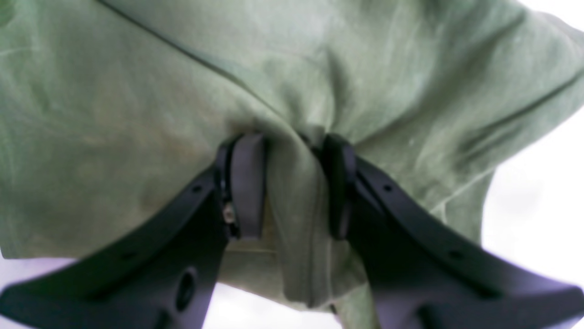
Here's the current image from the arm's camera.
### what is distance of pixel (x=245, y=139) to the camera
Pixel (x=245, y=139) sits about 9.1 centimetres away.

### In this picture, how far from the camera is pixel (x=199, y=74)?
Estimated at 10.1 centimetres.

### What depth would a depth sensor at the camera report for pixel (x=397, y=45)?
Roughly 10.5 centimetres.

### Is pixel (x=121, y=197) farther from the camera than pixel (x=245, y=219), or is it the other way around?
Pixel (x=121, y=197), by depth.

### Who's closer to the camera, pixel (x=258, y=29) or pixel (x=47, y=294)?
The nearer one is pixel (x=47, y=294).

